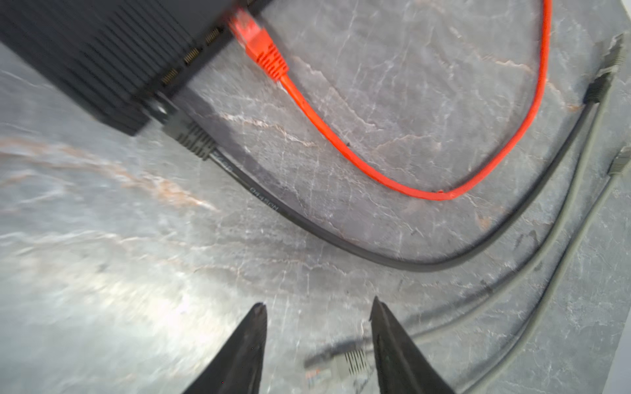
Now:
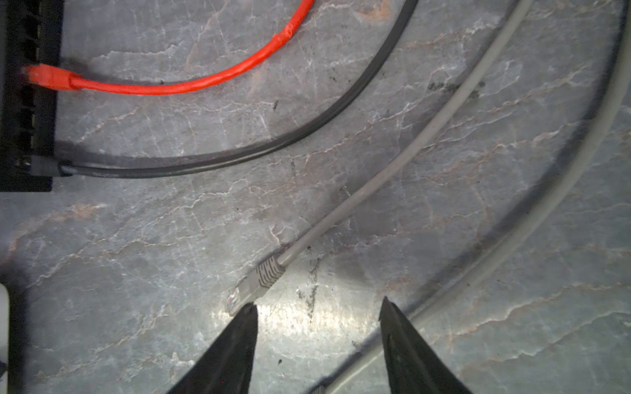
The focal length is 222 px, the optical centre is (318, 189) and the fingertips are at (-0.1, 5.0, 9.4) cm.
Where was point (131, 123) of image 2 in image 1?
[298, 152]
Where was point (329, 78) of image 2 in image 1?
[447, 240]
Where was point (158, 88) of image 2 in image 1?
[344, 146]
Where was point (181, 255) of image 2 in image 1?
[272, 308]
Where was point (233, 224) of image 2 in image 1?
[336, 303]
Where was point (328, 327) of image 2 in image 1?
out of view
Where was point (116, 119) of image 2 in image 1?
[285, 134]
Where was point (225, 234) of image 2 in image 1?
[326, 308]
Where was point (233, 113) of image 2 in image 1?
[385, 216]
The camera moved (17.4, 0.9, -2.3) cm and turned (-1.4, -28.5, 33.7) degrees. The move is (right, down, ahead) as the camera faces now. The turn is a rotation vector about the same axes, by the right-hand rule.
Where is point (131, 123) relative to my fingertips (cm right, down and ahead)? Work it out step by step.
Same point in image 1: (298, 152)
Lens distortion: small
Corrected for the turn = (298, 152) rotated by (1.4, 28.5, -33.7) degrees = (386, 129)
Disparity in x = 386 − 131 = 255 px
Pixels from centre = 386 − 318 = 68 px
Depth = (focal length × move right − pixels from centre × move ahead) / disparity = (222 × 17.4 − 68 × (-2.3)) / 255 = (3862.8 − (-156.4)) / 255 = 4019.2 / 255 = 15.8 cm
Right of the camera ≈ -13.4 cm
Down from the camera ≈ -4.4 cm
Offset = (right, down, depth) − fingertips = (-13.4, -4.4, 15.8) − (-0.1, 5.0, 9.4) = (-13.3, -9.4, 6.4) cm
Would the fingertips close on that exact spot? no
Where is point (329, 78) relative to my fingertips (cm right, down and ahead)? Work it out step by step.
Same point in image 1: (447, 240)
Lens distortion: small
Corrected for the turn = (447, 240) rotated by (1.4, 28.5, -33.7) degrees = (688, 86)
Disparity in x = 688 − 329 = 359 px
Pixels from centre = 688 − 318 = 370 px
Depth = (focal length × move right − pixels from centre × move ahead) / disparity = (222 × 17.4 − 370 × (-2.3)) / 359 = (3862.8 − (-851)) / 359 = 4713.8 / 359 = 13.1 cm
Right of the camera ≈ 0.6 cm
Down from the camera ≈ -6.1 cm
Offset = (right, down, depth) − fingertips = (0.6, -6.1, 13.1) − (-0.1, 5.0, 9.4) = (0.7, -11.1, 3.7) cm
Would the fingertips close on that exact spot? no
